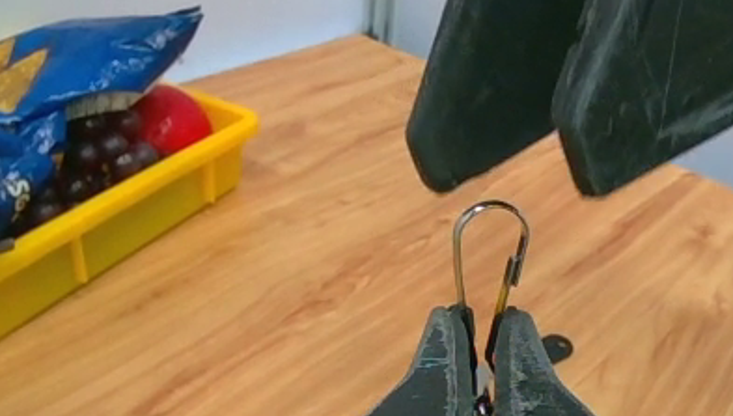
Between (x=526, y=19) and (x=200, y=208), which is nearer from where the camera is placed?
(x=526, y=19)

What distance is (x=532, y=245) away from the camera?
635 mm

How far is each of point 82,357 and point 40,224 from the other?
8.7cm

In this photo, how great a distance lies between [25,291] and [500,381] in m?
0.458

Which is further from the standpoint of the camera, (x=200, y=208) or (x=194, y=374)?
(x=200, y=208)

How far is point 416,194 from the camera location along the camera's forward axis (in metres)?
0.690

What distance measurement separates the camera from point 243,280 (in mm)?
575

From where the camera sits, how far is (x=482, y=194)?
2.286 feet

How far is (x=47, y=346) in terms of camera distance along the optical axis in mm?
509

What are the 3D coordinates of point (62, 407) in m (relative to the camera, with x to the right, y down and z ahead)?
(-0.164, 0.110, 0.468)

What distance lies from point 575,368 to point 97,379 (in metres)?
0.290

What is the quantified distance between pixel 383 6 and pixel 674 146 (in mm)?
972

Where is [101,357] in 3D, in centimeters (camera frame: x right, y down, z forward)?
(-15.4, 8.9, 50.2)

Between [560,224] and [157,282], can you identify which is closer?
[157,282]

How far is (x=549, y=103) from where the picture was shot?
0.474ft

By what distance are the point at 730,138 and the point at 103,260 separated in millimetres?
597

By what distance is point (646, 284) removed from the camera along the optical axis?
596 mm

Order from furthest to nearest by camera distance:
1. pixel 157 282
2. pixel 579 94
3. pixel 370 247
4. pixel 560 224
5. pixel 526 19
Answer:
pixel 560 224 > pixel 370 247 > pixel 157 282 > pixel 526 19 > pixel 579 94

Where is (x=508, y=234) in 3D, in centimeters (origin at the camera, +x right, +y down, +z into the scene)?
(11.6, 2.1, 64.8)

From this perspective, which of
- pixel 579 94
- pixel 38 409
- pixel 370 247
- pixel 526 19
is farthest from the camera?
pixel 370 247

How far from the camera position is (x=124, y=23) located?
1.910ft

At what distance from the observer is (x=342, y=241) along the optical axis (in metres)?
0.622

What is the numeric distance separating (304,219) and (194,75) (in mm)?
312
